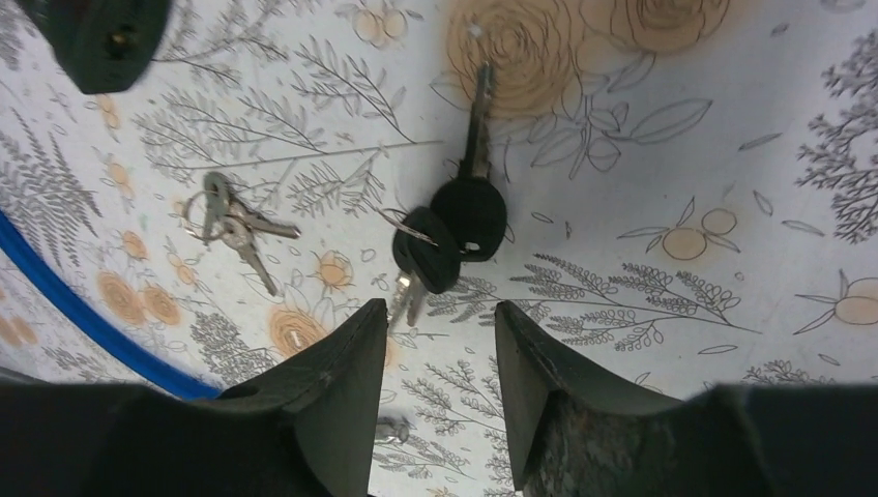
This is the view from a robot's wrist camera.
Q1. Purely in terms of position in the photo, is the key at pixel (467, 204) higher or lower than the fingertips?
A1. higher

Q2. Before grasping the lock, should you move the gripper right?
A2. nope

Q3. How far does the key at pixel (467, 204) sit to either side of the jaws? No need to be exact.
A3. 9 millimetres right

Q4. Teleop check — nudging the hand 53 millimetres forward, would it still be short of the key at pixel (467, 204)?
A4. nope

